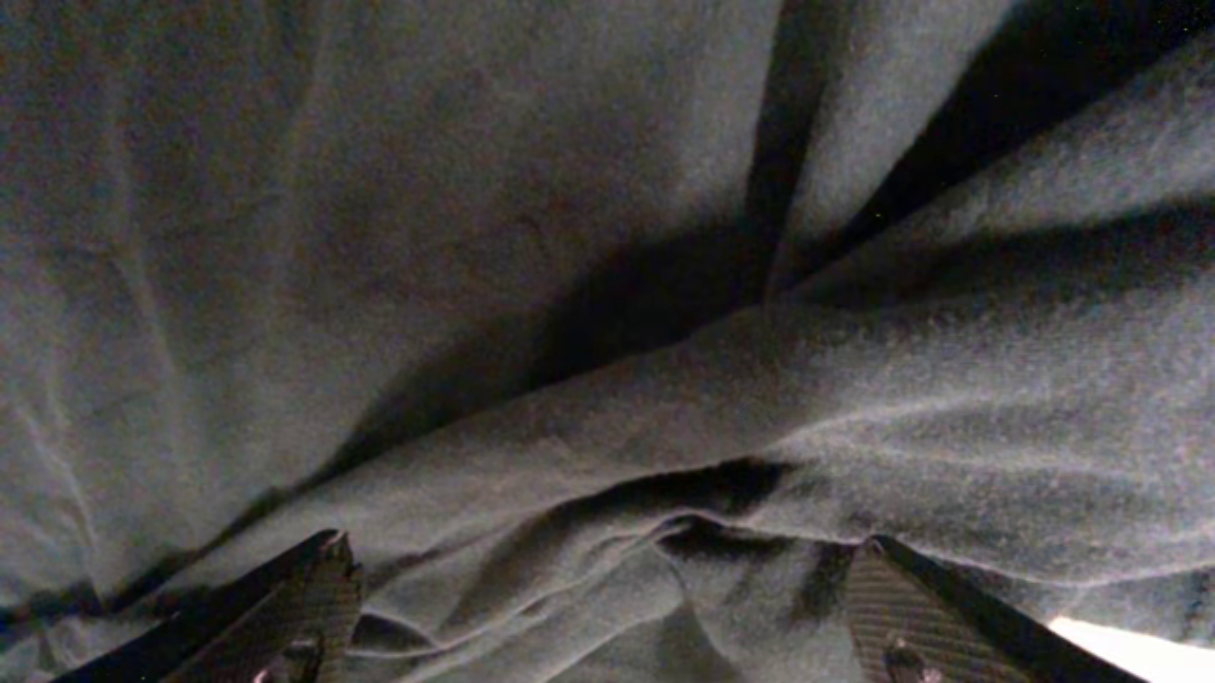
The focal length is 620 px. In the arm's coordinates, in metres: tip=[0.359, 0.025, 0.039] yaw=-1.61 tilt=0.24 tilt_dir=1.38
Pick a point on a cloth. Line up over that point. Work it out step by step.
Cloth: pixel (617, 300)
Where the gripper would land: (634, 469)
Error right in the image ≈ -0.008 m
Error up in the image ≈ 0.027 m
Image right, in the arm's axes = (cos(yaw), sin(yaw)) = (cos(-1.61), sin(-1.61)) = (-0.039, -0.999)
Image up, in the arm's axes = (-sin(yaw), cos(yaw)) = (0.999, -0.039)
Move = error right · image right + error up · image up = -0.008 · (-0.039, -0.999) + 0.027 · (0.999, -0.039) = (0.027, 0.007) m
New position = tip + move = (0.359, 0.025) + (0.027, 0.007) = (0.386, 0.032) m
Length of the move = √(0.027² + 0.007²) = 0.028 m
Lined up before the move (within 0.02 m)? 0.028 ≥ 0.02, so no
